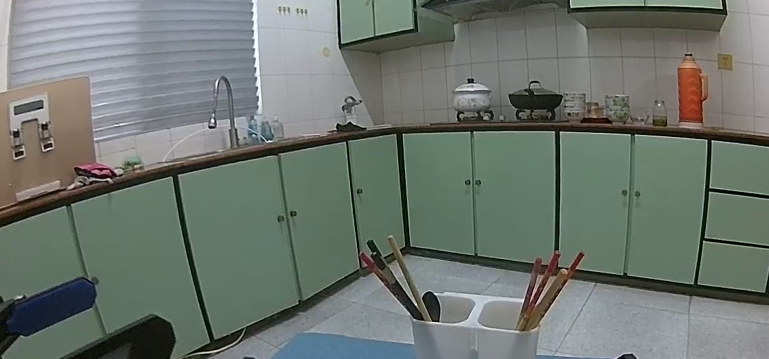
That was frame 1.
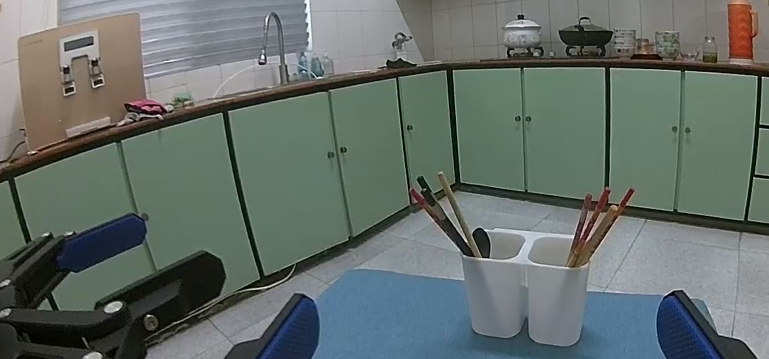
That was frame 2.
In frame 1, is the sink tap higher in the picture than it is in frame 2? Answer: no
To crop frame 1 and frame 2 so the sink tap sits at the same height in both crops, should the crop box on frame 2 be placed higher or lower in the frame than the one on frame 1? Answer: higher
